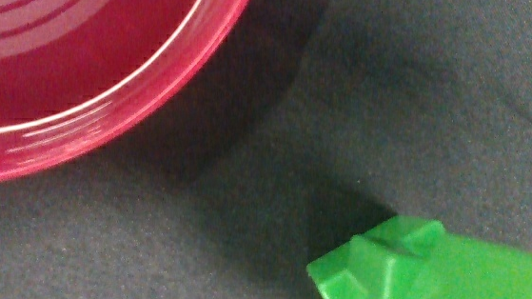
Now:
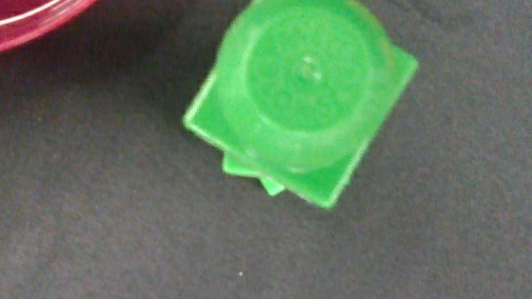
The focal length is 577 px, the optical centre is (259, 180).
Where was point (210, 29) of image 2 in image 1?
[286, 140]
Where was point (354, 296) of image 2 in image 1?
out of view
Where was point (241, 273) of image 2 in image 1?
out of view
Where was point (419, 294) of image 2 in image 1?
out of view
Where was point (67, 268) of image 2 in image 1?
out of view
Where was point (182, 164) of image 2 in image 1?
out of view
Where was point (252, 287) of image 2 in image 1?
out of view
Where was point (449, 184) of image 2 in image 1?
out of view
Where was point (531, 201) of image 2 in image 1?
out of view
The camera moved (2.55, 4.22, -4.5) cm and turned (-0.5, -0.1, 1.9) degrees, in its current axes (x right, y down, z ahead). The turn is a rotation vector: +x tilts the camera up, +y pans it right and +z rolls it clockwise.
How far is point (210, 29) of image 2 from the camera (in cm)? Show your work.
Same point in image 1: (286, 140)
Lens distortion: small
Without the rotation = (286, 140) rotated by (0.5, 0.1, -1.9) degrees = (286, 134)
Disparity in y = 134 - 29 = 105 px
Pixels from centre = 134 - 180 = -46 px
Depth = (focal length * move down - pixels from centre * move ahead) / disparity = (577 * 4.22 - (-46) * (-4.5)) / 105 = (2434.94 - 207) / 105 = 2227.94 / 105 = 21.2 cm
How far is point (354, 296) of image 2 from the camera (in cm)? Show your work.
Same point in image 1: out of view, so can't triangulate
Depth ≈ 21.3 cm
